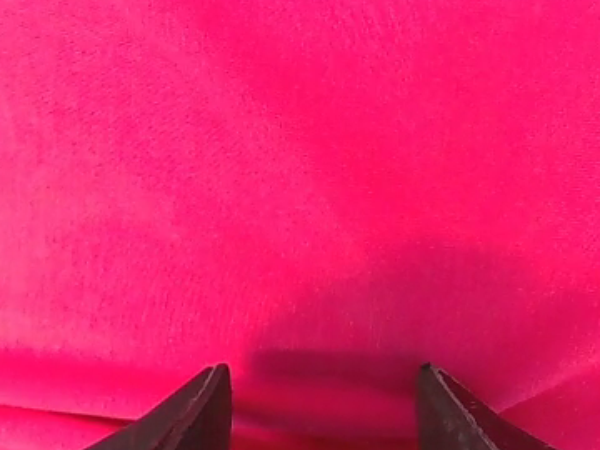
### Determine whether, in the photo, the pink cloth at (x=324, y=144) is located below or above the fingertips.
above

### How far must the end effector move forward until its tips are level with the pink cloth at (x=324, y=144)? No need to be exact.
approximately 1 inch

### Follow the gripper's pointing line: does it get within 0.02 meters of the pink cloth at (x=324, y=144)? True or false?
false

